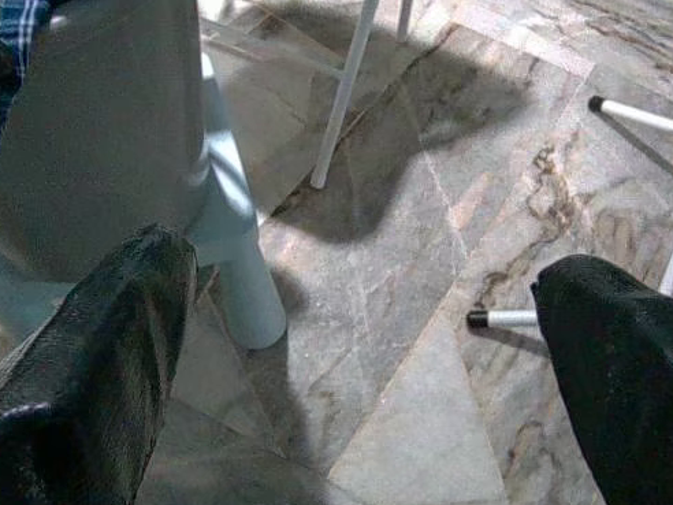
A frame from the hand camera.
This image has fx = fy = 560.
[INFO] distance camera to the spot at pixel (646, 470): 7.1 cm.
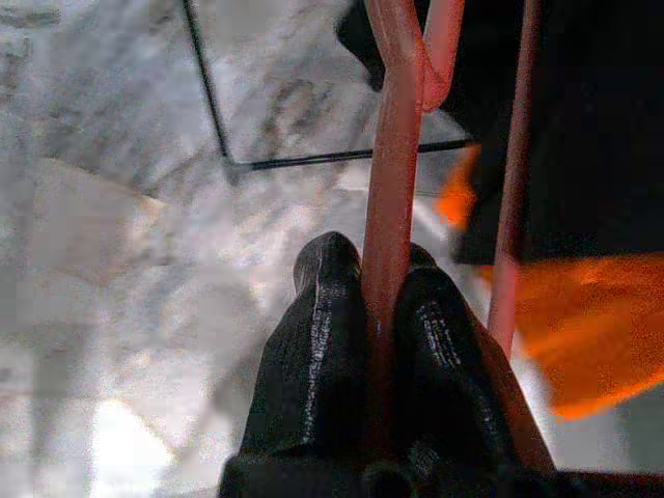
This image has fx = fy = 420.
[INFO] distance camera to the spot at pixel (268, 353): 6.7 cm.
